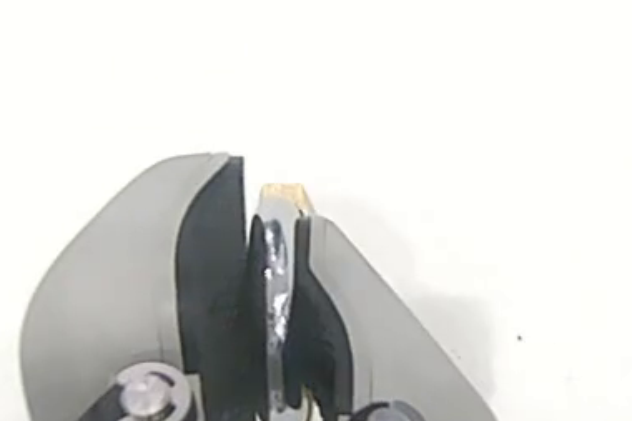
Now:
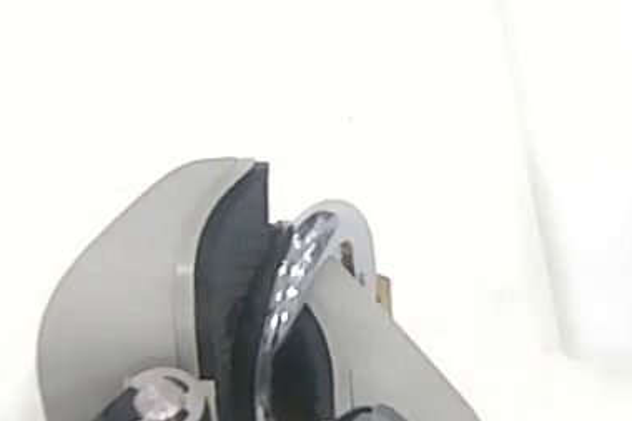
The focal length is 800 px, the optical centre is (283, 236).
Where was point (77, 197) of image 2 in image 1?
hidden
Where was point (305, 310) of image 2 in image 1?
moved
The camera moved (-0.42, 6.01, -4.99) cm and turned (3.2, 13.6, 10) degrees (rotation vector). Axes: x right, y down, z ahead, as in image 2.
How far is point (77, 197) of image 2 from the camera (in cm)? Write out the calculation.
Match in image 1: hidden, so can't triangulate
Depth by eye ≈ 21.0 cm
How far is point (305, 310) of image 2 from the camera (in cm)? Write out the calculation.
Match in image 1: it moved, so can't triangulate
Depth by eye ≈ 11.0 cm
